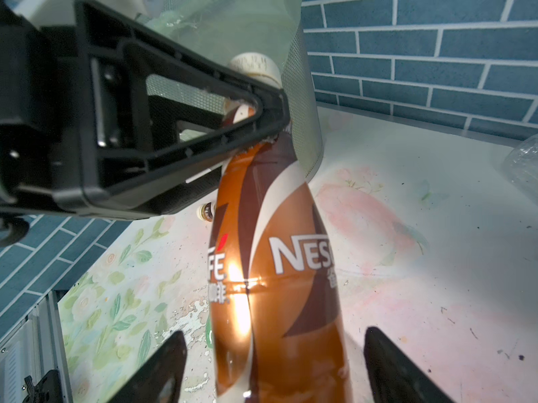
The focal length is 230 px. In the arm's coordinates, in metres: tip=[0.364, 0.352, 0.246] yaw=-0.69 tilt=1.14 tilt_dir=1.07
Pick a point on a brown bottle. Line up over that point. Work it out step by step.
Brown bottle: pixel (274, 265)
Where the gripper would land: (270, 341)
Offset right in the image ≈ 0.011 m
Offset up in the image ≈ 0.020 m
Image right, in the arm's axes = (cos(yaw), sin(yaw)) = (cos(-0.69), sin(-0.69)) = (0.771, -0.637)
Image up, in the arm's axes = (-sin(yaw), cos(yaw)) = (0.637, 0.771)
Move = offset right * image right + offset up * image up = 0.011 * (0.771, -0.637) + 0.020 * (0.637, 0.771) = (0.021, 0.008) m
New position = tip + move = (0.364, 0.352) + (0.021, 0.008) = (0.385, 0.360) m
Distance to move = sqrt(0.021^2 + 0.008^2) = 0.022 m
Lined up before moving (within 0.02 m)? 0.022 >= 0.02, so no
